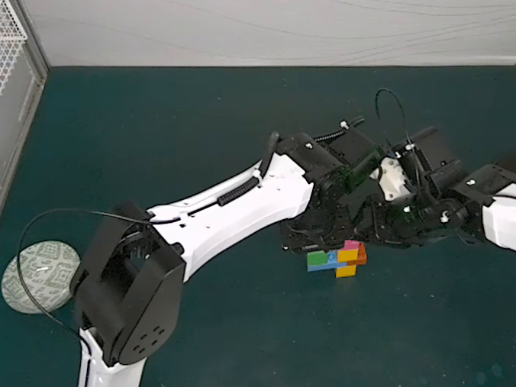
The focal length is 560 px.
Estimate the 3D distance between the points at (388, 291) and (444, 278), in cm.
9.7
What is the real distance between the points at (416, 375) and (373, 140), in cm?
38.5
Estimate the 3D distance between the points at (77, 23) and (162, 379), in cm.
72.9
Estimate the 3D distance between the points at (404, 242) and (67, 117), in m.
0.753
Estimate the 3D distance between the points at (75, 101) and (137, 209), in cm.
76.8
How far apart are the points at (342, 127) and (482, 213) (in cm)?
20.8
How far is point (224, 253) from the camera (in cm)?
56.1
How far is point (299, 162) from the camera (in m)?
0.620
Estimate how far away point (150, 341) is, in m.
0.499
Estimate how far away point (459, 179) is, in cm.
66.0
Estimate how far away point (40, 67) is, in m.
1.232
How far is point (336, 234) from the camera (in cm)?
77.2
